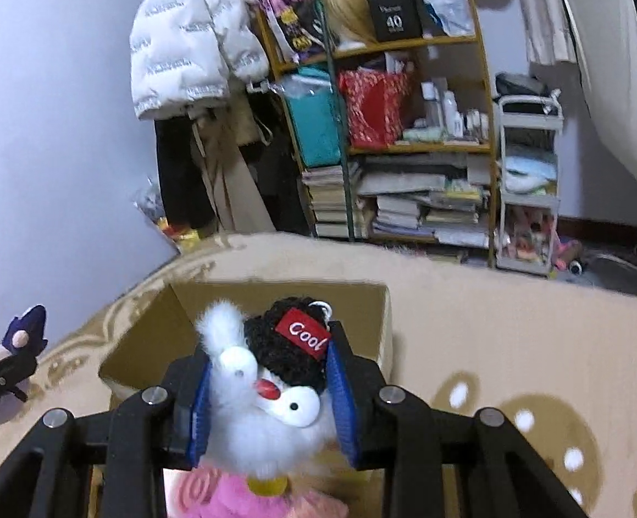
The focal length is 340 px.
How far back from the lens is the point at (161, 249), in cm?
It's 136.9 cm away.

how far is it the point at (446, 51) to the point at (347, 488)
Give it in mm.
About 1254 mm.

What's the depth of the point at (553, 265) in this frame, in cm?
95.9 cm, roughly.

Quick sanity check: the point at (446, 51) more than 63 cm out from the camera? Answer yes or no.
yes

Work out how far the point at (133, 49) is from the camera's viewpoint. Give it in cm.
The point at (133, 49) sits about 77.9 cm away.

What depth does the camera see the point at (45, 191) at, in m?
It's about 0.919 m away.

